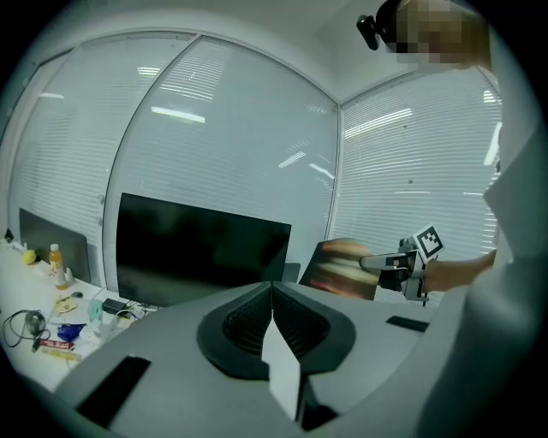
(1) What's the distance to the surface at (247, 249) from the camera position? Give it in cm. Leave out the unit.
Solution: 42.9
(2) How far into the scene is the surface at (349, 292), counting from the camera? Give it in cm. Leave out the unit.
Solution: 24.3
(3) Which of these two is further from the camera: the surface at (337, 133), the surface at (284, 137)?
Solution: surface at (337, 133)
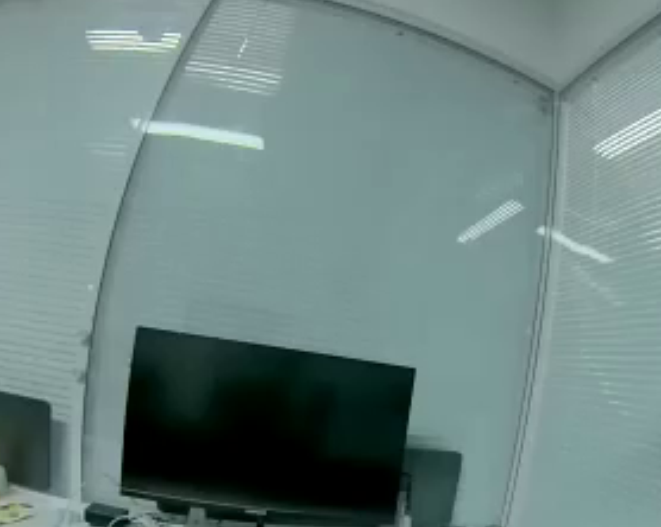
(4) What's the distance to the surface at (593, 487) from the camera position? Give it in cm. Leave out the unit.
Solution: 60.1
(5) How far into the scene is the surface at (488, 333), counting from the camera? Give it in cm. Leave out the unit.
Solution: 99.3
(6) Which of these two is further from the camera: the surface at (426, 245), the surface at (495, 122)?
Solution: surface at (495, 122)
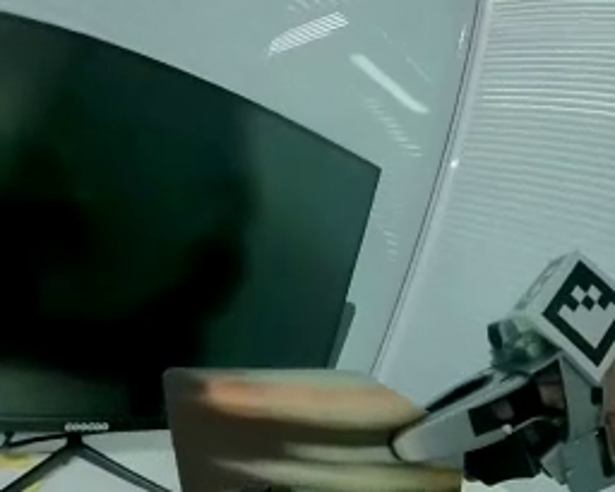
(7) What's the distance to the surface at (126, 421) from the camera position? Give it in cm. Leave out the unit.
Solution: 31.6
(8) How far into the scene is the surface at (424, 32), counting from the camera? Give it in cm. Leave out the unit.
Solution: 81.5
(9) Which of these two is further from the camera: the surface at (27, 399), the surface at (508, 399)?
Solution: surface at (27, 399)
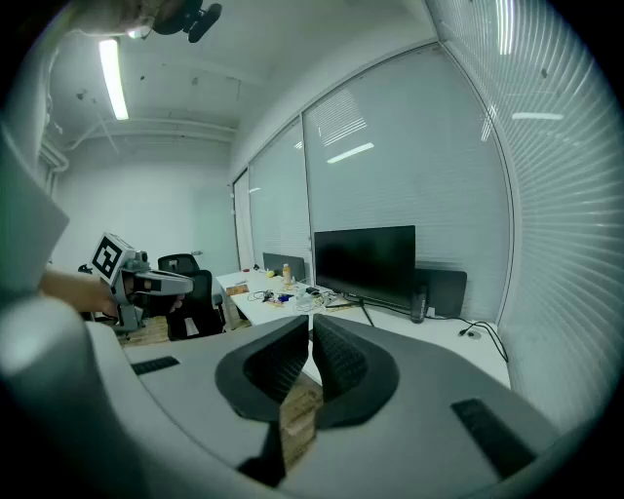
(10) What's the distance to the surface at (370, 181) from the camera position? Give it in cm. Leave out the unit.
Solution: 81.3
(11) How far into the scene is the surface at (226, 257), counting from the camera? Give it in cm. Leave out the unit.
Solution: 271.5
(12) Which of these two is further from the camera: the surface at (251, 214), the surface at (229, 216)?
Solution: surface at (229, 216)
